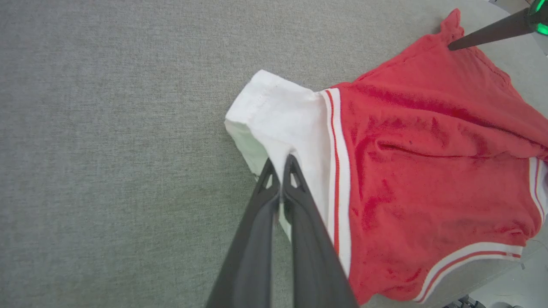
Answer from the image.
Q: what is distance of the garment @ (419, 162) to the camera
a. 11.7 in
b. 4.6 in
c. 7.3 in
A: c
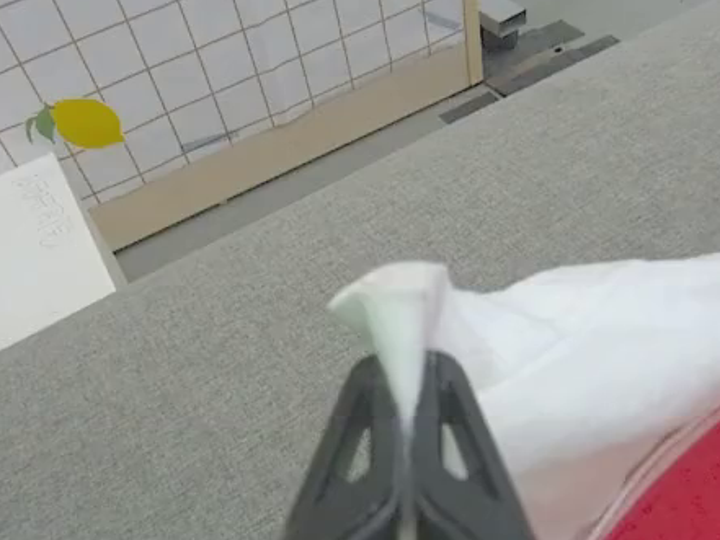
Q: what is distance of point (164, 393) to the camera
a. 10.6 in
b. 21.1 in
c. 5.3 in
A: a
